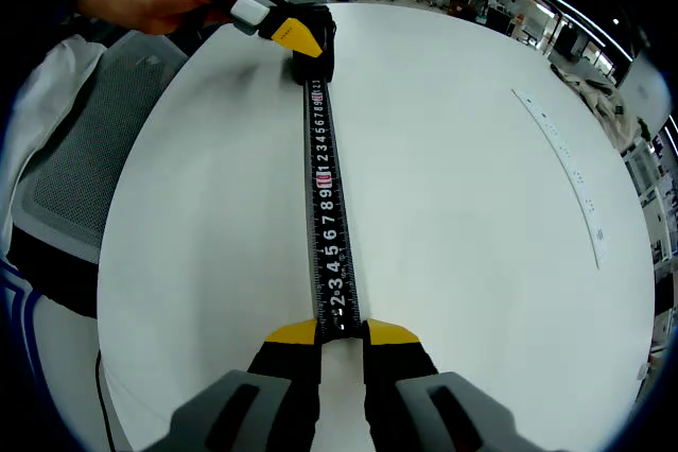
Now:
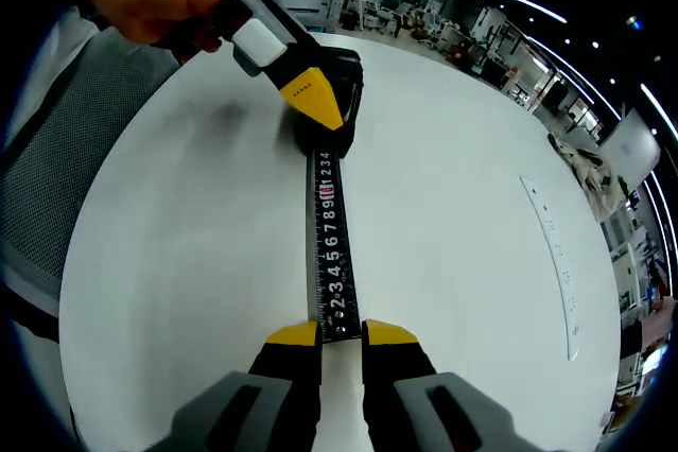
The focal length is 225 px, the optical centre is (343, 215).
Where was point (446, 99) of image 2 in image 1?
[431, 35]
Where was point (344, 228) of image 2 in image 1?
[332, 117]
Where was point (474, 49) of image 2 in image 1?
[474, 0]
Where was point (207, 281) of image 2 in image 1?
[229, 177]
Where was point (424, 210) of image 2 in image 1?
[408, 108]
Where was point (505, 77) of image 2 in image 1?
[511, 25]
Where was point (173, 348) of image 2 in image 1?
[198, 236]
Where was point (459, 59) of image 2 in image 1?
[461, 12]
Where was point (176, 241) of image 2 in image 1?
[206, 159]
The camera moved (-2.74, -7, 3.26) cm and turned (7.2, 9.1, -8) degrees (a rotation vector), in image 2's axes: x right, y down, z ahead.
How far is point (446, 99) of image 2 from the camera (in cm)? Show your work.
Same point in image 1: (431, 35)
Lens distortion: too large to triangulate
Estimated depth ≈ 34.4 cm
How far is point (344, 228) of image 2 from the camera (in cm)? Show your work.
Same point in image 1: (332, 117)
Lens distortion: too large to triangulate
Estimated depth ≈ 14.7 cm
